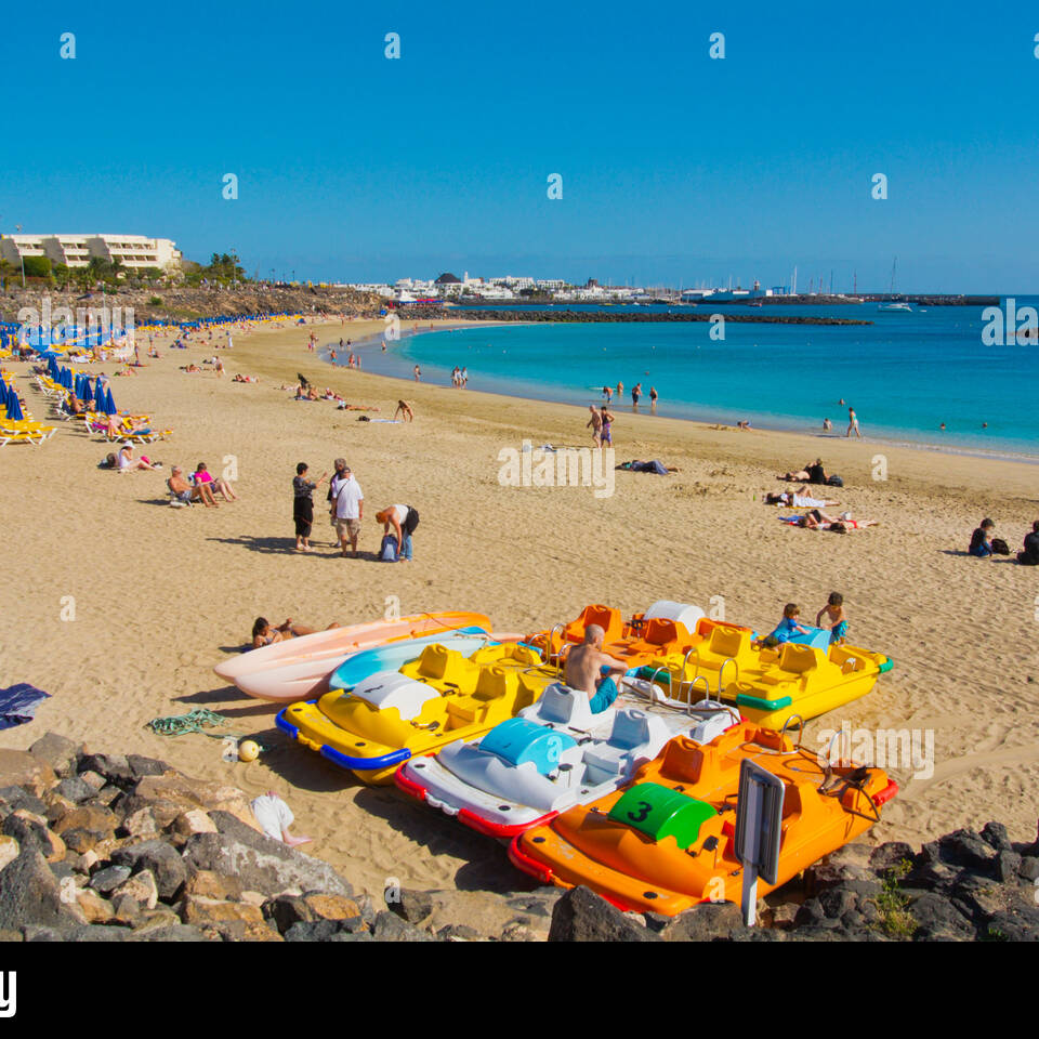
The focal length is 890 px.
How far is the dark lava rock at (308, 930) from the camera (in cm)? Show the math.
Edge pixels: (284, 932), (340, 931)
True size ~ 27.4 cm
Size in pixels = sqrt((340 - 284)**2 + (932 - 931)**2) = 56 px
Distance = focal length * true size / size in pixels = 890 * 27.4 / 56 = 435.5 cm
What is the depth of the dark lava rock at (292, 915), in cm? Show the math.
Edge pixels: (271, 923), (306, 901)
True size ~ 21.4 cm
Size in pixels = sqrt((306 - 271)**2 + (923 - 901)**2) = 41 px
Distance = focal length * true size / size in pixels = 890 * 21.4 / 41 = 464.5 cm
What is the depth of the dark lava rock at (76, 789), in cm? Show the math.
Edge pixels: (55, 790), (97, 790)
True size ~ 27.8 cm
Size in pixels = 97 - 55 = 42 px
Distance = focal length * true size / size in pixels = 890 * 27.8 / 42 = 589.1 cm
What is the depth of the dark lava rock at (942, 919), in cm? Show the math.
Edge pixels: (915, 931), (975, 931)
True size ~ 33.4 cm
Size in pixels = 975 - 915 = 60 px
Distance = focal length * true size / size in pixels = 890 * 33.4 / 60 = 495.4 cm
